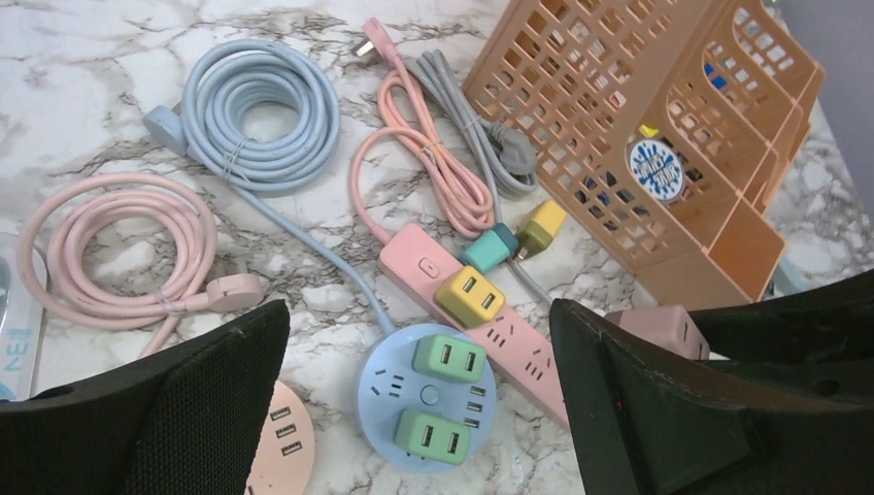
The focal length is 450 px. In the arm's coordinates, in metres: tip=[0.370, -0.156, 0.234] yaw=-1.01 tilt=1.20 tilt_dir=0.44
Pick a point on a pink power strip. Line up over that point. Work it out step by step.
Pink power strip: pixel (416, 263)
Going straight down, the gripper lands at: (343, 359)
Offset right in the image ≈ 0.050 m
Offset up in the image ≈ 0.074 m
Image right, in the arm's axes = (cos(yaw), sin(yaw)) = (cos(-1.01), sin(-1.01)) = (0.532, -0.847)
Image up, in the arm's axes = (-sin(yaw), cos(yaw)) = (0.847, 0.532)
Move = offset right × image right + offset up × image up = 0.050 × (0.532, -0.847) + 0.074 × (0.847, 0.532) = (0.089, -0.003) m
Target = tip + move = (0.370, -0.156) + (0.089, -0.003) = (0.459, -0.159) m
Length of the move = √(0.089² + (-0.003)²) = 0.089 m
Lined up before moving (within 0.02 m)? 0.089 ≥ 0.02, so no
